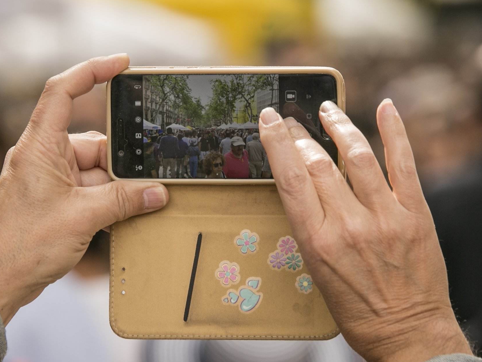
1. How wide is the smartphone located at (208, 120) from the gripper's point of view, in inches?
3.0 in
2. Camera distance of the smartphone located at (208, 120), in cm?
53.0 cm
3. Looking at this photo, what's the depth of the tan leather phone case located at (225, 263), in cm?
53.4 cm
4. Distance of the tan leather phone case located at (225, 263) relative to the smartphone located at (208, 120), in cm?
9.5 cm
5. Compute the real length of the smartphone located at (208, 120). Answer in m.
0.156 m
